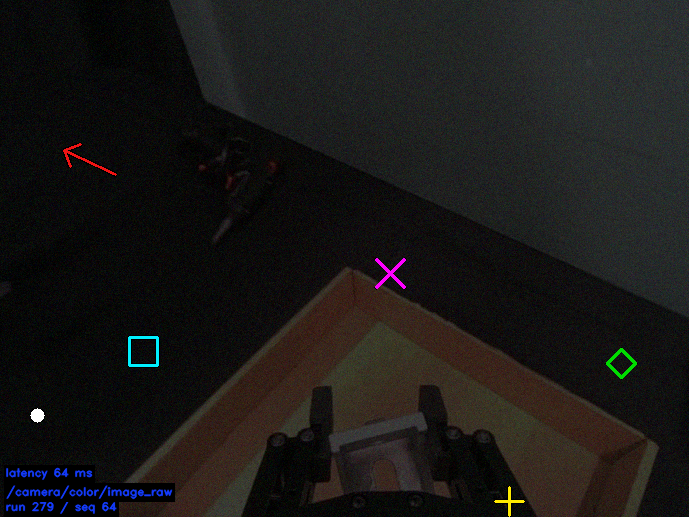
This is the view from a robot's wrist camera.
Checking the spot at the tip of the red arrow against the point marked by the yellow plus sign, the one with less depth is the point marked by the yellow plus sign.
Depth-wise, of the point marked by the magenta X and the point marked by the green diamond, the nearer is the point marked by the green diamond.
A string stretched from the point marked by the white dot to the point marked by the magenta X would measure 26.6 cm.
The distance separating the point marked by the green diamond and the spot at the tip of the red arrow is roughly 58.5 cm.
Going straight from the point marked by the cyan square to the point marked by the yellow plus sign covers 27.6 cm.
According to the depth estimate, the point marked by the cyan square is 31.3 cm from the camera.
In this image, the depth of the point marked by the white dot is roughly 28.4 cm.
